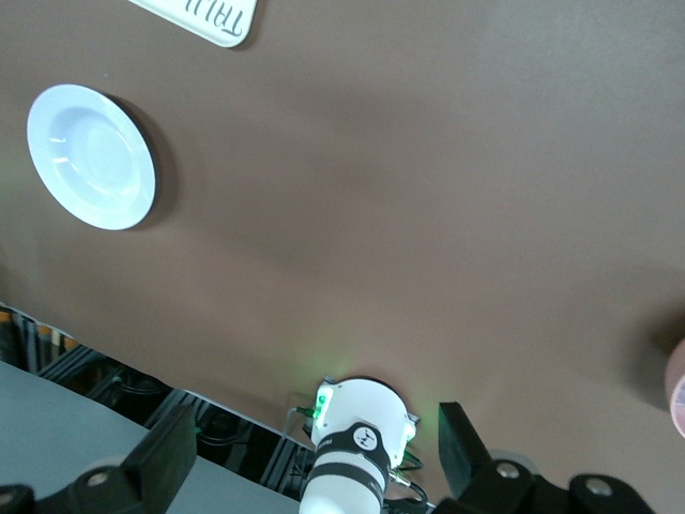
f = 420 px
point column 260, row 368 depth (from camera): 77.1 cm
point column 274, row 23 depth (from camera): 50.6 cm
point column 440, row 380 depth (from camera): 67.6 cm
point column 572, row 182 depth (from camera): 49.7 cm
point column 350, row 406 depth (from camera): 68.5 cm
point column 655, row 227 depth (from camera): 49.4 cm
